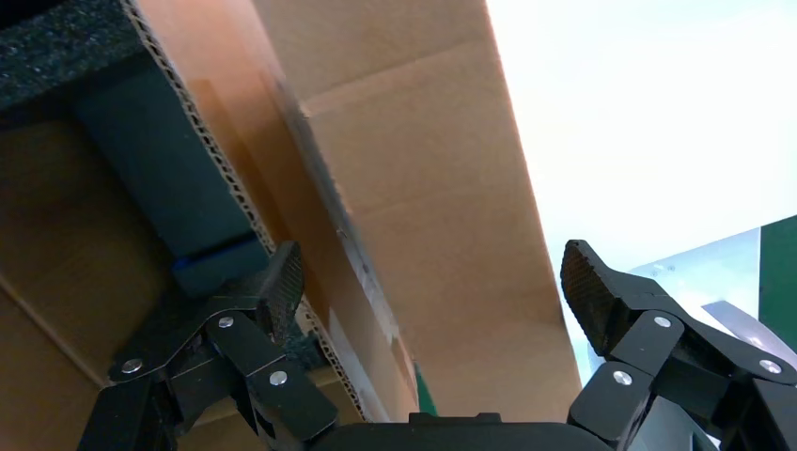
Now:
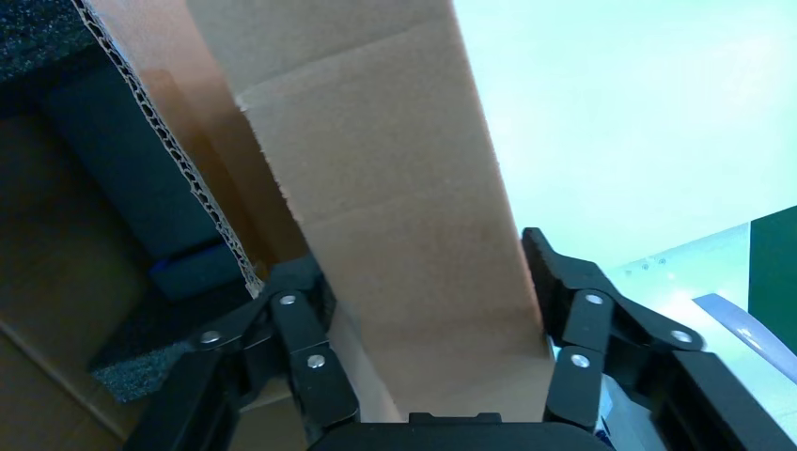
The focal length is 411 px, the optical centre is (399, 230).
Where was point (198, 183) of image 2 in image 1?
[237, 185]
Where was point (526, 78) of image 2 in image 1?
[536, 87]
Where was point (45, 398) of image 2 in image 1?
[74, 388]
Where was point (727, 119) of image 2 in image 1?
[733, 128]
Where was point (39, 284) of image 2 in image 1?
[70, 280]
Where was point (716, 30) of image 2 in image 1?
[722, 42]
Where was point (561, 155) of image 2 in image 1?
[570, 162]
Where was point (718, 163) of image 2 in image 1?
[724, 170]
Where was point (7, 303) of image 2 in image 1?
[41, 297]
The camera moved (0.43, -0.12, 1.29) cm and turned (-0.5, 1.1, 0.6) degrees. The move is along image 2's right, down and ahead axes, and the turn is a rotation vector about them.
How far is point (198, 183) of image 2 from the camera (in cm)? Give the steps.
Match in image 1: (237, 185)
Lens distortion: small
With the camera's turn undone = (237, 185) rotated by (0.5, -1.1, -0.6) degrees = (227, 183)
Shift in x = 227 − 198 = 29 px
Pixels from centre = 227 − 399 = -172 px
Depth = (focal length × move right − pixels from centre × move ahead) ÷ shift = (411 × 0.43 − (-172) × 1.29) ÷ 29 = (176.73 − (-221.88)) ÷ 29 = 398.61 ÷ 29 = 13.7 cm
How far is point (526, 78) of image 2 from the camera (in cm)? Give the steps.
Match in image 1: (536, 87)
Lens distortion: small
With the camera's turn undone = (536, 87) rotated by (0.5, -1.1, -0.6) degrees = (526, 82)
Shift in y = 82 − 78 = 4 px, too small to triangulate
Depth ≈ 31.6 cm
